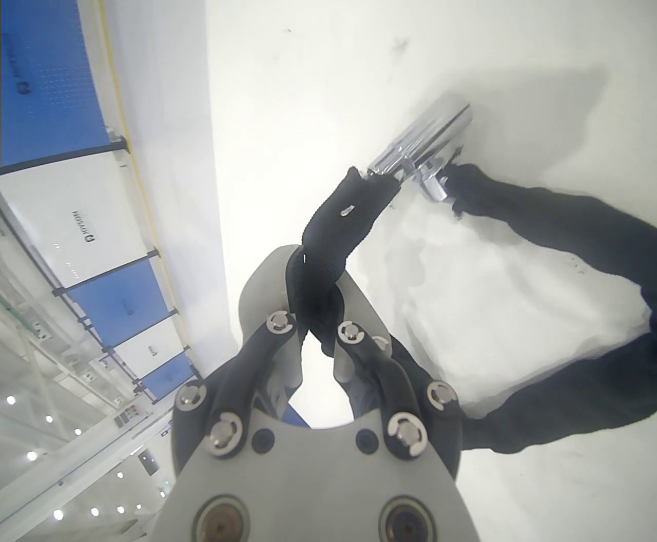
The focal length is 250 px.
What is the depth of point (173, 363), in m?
4.533
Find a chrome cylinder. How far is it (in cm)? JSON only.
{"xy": [427, 146], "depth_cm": 11.1}
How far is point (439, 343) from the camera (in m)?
0.187
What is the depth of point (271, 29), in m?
0.162
